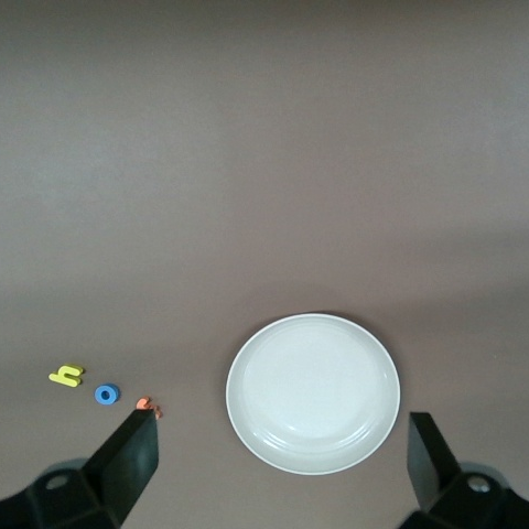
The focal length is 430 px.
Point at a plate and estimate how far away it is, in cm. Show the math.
Pixel: (313, 385)
Edge pixels: (226, 394), (399, 394)
Size in the image = 399 − 226 = 173 px
Physical size ≈ 19.9 cm
Distance = focal length × physical size ÷ size in the image = 430 × 19.9 ÷ 173 = 49.5 cm
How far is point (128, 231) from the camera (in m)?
0.476
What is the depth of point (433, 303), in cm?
49.1
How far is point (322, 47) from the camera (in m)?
0.444
